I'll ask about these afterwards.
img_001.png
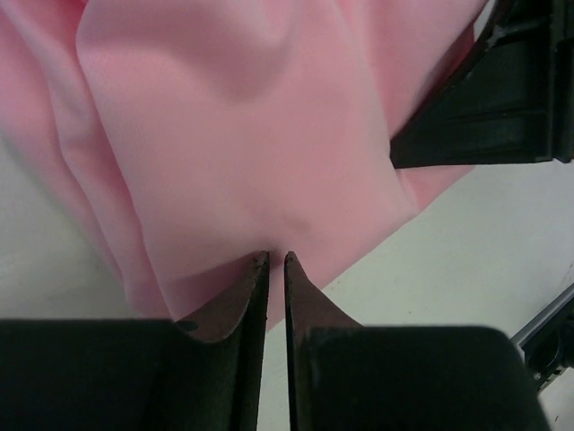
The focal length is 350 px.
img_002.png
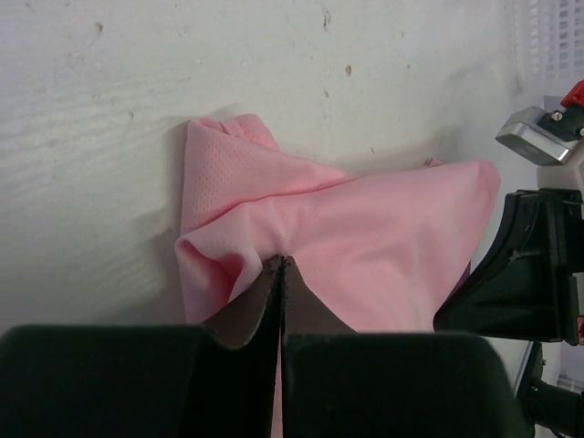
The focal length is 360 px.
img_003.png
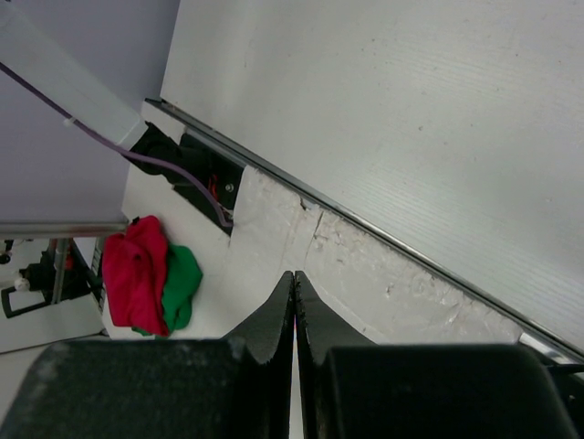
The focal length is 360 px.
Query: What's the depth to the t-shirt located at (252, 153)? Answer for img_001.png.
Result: Approx. 14.7 centimetres
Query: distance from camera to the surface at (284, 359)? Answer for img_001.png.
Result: Approx. 20.7 centimetres
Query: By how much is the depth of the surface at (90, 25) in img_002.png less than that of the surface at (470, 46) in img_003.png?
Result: 23.7 centimetres
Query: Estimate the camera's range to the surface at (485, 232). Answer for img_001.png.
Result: Approx. 31.2 centimetres
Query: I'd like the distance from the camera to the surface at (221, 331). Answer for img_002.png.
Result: Approx. 7.6 centimetres
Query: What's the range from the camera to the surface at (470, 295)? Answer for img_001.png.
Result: Approx. 31.7 centimetres
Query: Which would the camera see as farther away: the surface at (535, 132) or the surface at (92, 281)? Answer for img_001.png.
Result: The surface at (535, 132)
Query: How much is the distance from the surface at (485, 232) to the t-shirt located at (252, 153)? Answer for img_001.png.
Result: Approx. 25.4 centimetres
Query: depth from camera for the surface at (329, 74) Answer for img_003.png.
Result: Approx. 44.8 centimetres
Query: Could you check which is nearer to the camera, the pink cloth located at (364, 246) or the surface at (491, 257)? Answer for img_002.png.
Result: The pink cloth located at (364, 246)
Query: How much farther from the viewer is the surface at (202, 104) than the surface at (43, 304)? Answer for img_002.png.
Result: Approx. 3.0 centimetres
